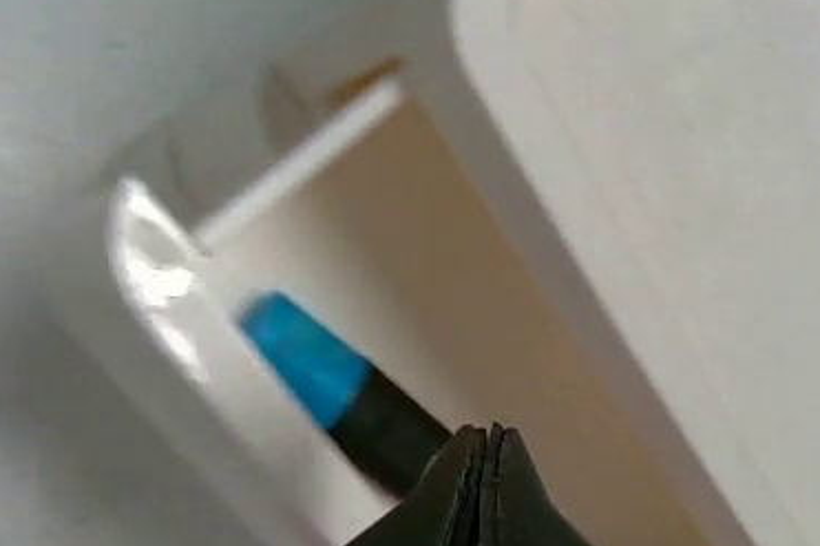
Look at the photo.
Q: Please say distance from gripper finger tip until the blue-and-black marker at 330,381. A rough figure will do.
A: 4 inches
